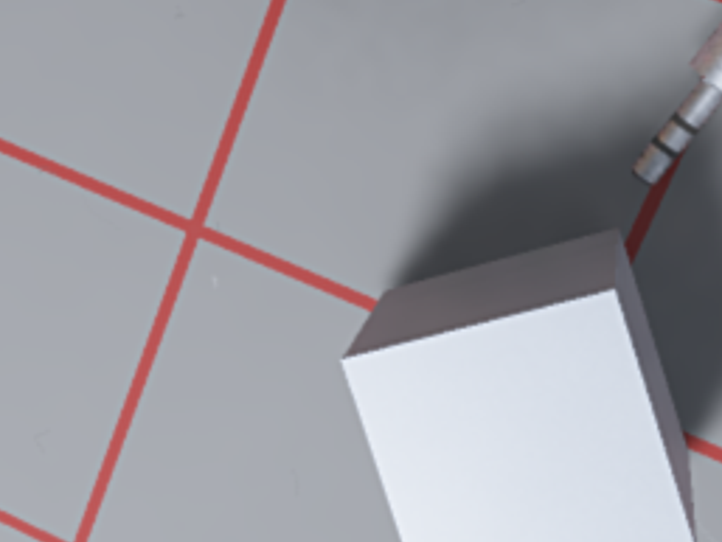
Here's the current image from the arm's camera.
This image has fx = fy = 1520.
depth to the block at (523, 422): 16.9 centimetres
depth to the spot at (577, 7): 18.7 centimetres
depth to the spot at (144, 214): 20.3 centimetres
depth to the spot at (557, 518): 17.1 centimetres
depth to the spot at (383, 391): 17.1 centimetres
depth to the spot at (313, 279): 20.1 centimetres
the spot at (9, 4) depth estimate: 19.9 centimetres
